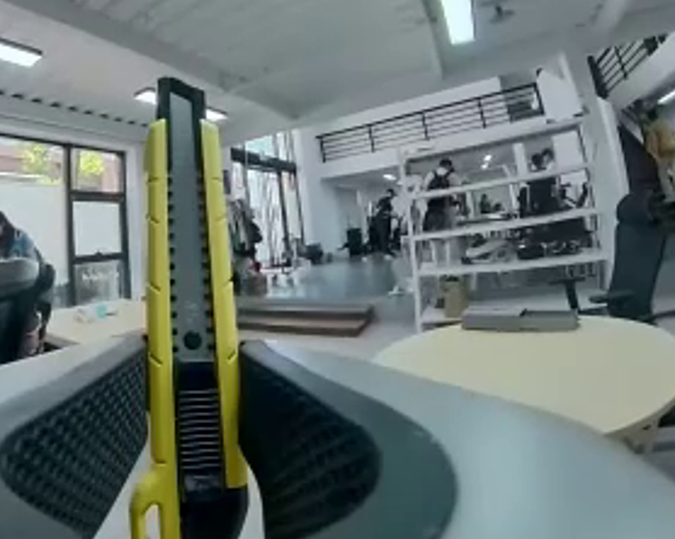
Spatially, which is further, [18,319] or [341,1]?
[341,1]

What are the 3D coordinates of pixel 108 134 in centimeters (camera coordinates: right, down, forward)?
(-285.4, -164.8, 379.4)

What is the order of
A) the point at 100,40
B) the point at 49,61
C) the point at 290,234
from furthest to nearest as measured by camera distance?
the point at 290,234 → the point at 49,61 → the point at 100,40

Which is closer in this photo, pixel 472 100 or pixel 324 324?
pixel 324 324

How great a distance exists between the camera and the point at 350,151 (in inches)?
302.04

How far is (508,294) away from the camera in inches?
177.87

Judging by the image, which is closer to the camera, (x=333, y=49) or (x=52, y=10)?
(x=52, y=10)

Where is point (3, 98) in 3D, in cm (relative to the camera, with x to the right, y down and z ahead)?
(-328.2, -160.7, 235.4)

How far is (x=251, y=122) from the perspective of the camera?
469.1cm

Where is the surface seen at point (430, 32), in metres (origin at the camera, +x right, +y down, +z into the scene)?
(0.909, -1.870, 2.778)

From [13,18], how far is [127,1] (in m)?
0.870

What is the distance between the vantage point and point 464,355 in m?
1.405

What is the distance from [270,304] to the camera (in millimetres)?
5200

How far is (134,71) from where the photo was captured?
2.715 metres

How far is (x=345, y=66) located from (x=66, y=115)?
10.800ft

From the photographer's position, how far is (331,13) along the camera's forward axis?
2.525 metres

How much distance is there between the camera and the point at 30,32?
5.307 ft

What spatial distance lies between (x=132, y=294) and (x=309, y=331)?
2.494 metres

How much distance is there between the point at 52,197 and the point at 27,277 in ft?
14.574

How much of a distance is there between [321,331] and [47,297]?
4218mm

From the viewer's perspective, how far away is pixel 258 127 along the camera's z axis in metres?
4.708

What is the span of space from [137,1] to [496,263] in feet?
12.871

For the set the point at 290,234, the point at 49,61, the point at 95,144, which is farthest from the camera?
the point at 290,234
